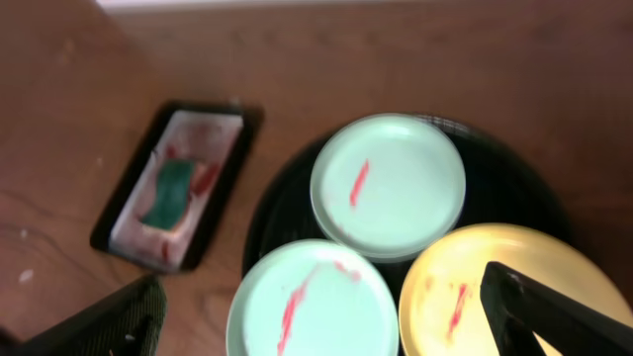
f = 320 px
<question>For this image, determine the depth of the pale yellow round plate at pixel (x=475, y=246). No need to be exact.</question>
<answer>About 34 cm</answer>
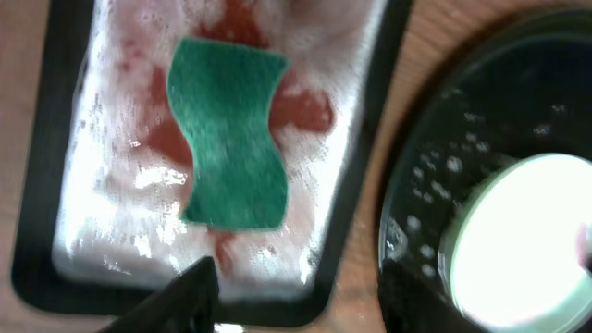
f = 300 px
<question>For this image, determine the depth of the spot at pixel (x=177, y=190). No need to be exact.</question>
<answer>About 20 cm</answer>
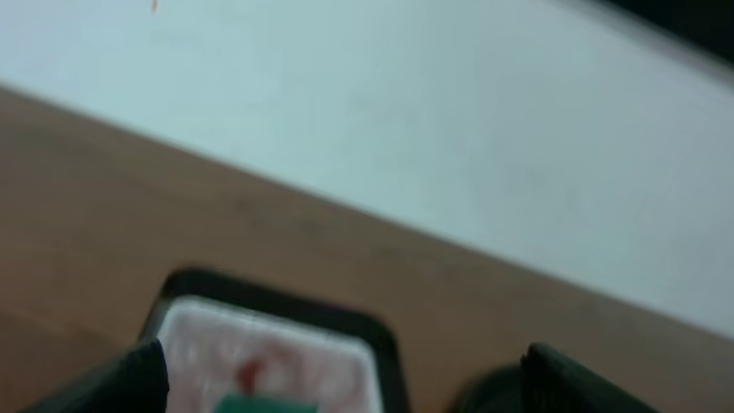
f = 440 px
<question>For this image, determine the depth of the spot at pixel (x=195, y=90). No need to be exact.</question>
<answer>About 54 cm</answer>
